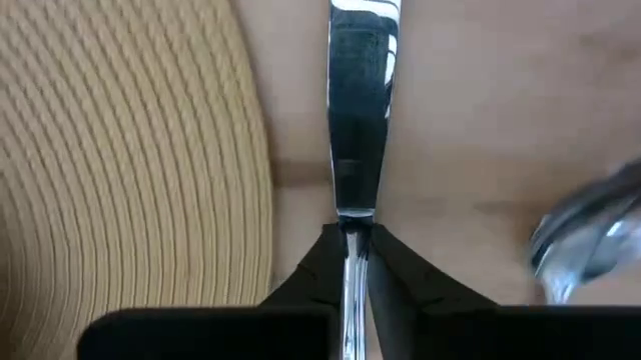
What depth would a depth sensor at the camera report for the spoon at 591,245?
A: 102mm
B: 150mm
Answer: A
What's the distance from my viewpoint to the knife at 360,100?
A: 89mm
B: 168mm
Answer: A
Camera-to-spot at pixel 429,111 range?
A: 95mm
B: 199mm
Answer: A
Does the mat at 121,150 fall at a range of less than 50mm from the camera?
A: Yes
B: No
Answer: B
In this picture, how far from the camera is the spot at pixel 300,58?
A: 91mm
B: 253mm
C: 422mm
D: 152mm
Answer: A
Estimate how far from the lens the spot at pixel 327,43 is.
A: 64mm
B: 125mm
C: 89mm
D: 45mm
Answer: C
